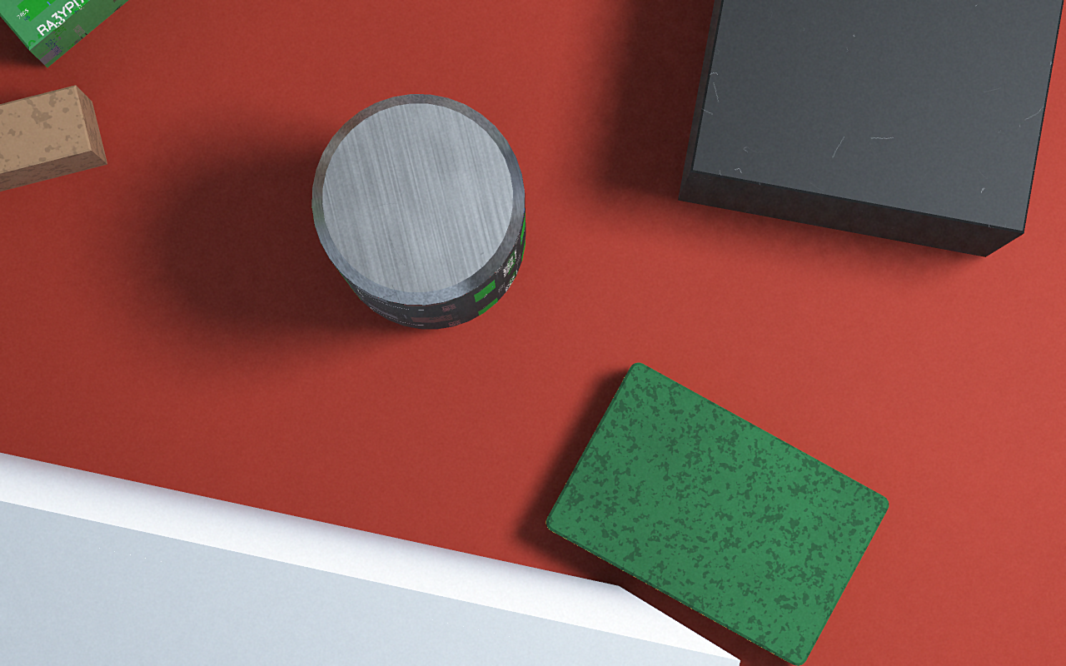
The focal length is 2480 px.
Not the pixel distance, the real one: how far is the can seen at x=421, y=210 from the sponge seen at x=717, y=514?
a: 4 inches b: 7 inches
b
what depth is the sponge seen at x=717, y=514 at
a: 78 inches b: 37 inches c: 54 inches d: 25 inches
b
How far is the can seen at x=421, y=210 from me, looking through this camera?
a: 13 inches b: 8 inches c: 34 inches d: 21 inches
c
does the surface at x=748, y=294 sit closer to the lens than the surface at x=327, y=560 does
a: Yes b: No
b
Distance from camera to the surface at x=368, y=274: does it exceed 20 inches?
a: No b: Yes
b
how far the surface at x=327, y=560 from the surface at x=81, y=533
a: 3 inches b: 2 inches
a
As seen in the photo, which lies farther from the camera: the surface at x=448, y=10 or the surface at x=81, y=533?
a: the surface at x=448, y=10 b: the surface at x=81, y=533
a
